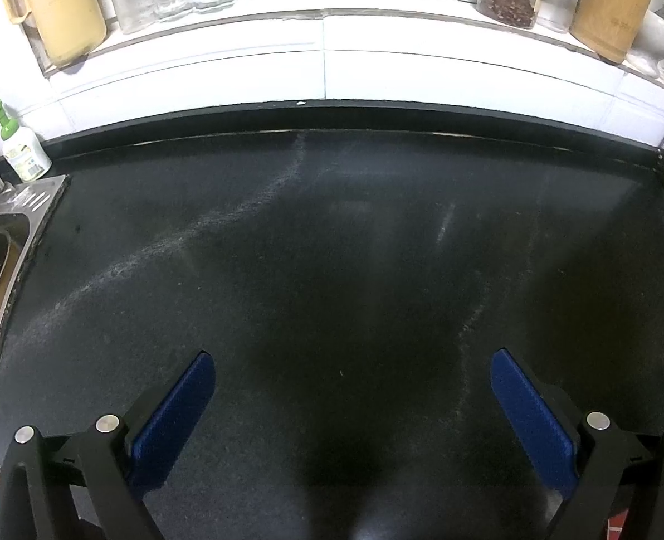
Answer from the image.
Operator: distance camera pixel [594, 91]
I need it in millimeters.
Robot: 342 mm.
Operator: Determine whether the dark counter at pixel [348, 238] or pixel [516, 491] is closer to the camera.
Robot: Pixel [516, 491].
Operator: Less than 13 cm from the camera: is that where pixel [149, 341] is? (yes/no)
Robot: No.
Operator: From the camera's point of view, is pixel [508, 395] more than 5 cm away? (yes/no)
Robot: Yes.
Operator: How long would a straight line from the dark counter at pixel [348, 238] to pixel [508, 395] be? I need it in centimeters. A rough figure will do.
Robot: 27 cm.
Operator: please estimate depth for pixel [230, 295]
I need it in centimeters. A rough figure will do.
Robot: 32 cm.
